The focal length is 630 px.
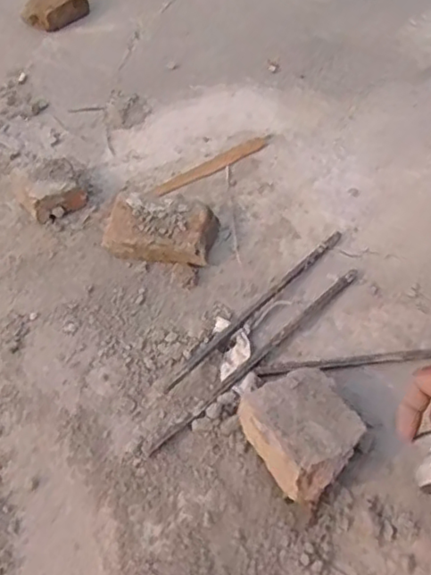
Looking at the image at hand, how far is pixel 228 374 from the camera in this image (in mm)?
752

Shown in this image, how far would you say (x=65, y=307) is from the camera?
820 millimetres

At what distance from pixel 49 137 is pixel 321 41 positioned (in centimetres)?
53.4

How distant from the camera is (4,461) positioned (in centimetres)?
71.4

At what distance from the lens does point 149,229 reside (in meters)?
0.841

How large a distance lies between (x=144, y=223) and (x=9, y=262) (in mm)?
196

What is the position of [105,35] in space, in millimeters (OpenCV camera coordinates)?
(-221, -507, 1203)

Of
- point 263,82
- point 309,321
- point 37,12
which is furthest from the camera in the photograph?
point 37,12

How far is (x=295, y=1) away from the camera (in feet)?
3.914

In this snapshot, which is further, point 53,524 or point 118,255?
point 118,255

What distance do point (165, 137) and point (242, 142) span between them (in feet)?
0.423

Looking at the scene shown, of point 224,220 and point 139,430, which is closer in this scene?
point 139,430

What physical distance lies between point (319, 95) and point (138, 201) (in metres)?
0.404

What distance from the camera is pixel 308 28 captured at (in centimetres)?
114.8

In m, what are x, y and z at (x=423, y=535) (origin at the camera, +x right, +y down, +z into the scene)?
(0.200, 0.233, 0.649)

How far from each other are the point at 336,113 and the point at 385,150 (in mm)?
120

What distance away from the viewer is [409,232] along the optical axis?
862 millimetres

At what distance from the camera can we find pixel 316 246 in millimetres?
858

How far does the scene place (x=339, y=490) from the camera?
67.7 cm

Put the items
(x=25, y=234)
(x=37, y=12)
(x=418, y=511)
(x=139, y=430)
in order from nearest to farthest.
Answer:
(x=418, y=511) → (x=139, y=430) → (x=25, y=234) → (x=37, y=12)

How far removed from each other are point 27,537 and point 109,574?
0.309 ft

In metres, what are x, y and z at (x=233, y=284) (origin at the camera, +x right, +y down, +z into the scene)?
(0.024, -0.007, 0.835)

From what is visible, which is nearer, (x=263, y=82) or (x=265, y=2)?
(x=263, y=82)
